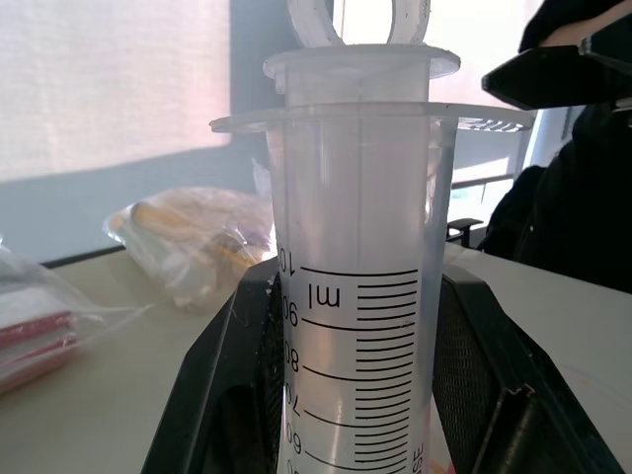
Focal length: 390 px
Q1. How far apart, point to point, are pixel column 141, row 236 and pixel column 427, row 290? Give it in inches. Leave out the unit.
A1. 20.6

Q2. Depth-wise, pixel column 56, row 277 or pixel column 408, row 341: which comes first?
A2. pixel column 408, row 341

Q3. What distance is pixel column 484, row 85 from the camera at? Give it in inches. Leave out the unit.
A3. 7.6

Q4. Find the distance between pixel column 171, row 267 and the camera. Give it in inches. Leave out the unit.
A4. 18.0

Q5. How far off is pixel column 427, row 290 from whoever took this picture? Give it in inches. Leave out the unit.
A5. 3.1

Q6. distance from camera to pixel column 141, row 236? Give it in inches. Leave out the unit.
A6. 21.0

